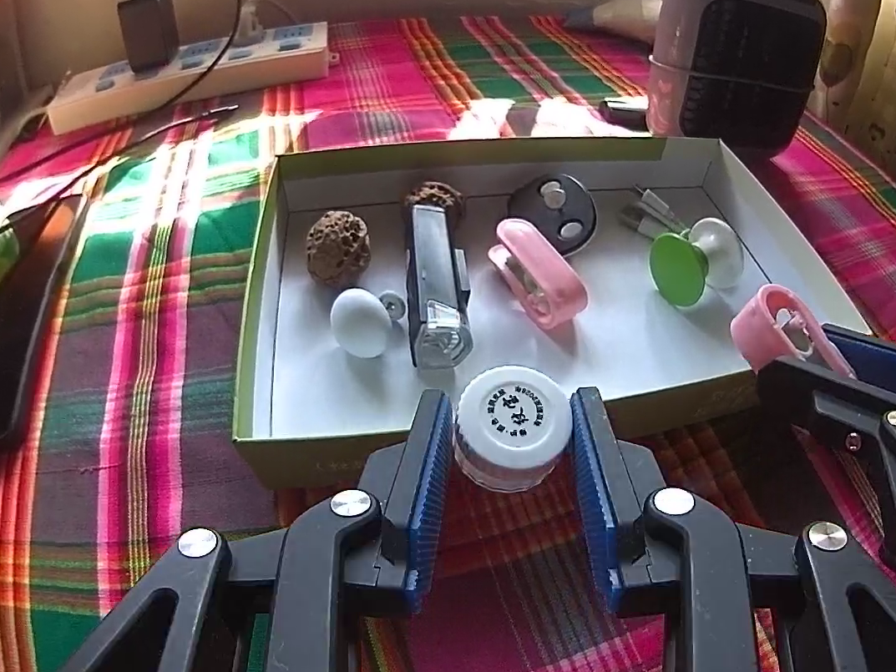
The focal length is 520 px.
After mirroring the image horizontally, which of the two has the smaller x coordinate, the power strip or the pink clip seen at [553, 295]? Format: JSON -> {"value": "the pink clip"}
If I tell a helper to swap the pink clip with the power strip, in which direction would they carry the power strip across the image, right or left? Format: JSON -> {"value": "right"}
Which statement about distance from the camera is true: the pink clip is nearer or the power strip is nearer? Format: JSON -> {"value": "the pink clip is nearer"}
